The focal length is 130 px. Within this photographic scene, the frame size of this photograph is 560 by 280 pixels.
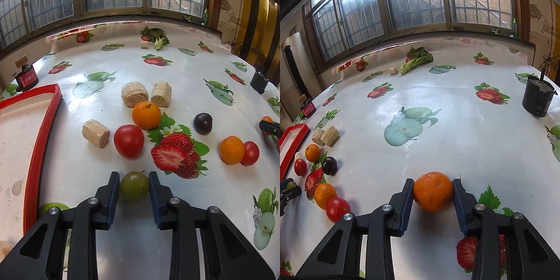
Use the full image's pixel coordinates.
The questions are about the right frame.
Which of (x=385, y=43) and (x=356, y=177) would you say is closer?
(x=356, y=177)

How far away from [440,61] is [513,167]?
0.42 meters

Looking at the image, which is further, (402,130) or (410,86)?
(410,86)

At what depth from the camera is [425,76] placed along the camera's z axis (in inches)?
12.97

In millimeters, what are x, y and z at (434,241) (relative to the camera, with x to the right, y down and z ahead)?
(11, 91, 94)

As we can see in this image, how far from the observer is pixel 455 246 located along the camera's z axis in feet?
0.28

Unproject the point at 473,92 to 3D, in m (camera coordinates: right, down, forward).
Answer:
(0.105, -0.097, 0.240)

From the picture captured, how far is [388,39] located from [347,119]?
4.030ft

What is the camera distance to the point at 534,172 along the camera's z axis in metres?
0.11

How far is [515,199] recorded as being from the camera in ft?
0.33

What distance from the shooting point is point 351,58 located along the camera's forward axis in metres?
1.24

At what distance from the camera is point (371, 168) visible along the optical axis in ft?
0.54

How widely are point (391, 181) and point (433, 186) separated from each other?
6.2 centimetres

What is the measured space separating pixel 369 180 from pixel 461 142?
0.13 m

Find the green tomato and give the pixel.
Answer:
(291, 184)

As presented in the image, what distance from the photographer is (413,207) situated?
0.394ft

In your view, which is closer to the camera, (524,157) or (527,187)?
(527,187)

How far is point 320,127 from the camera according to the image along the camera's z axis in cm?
28.5
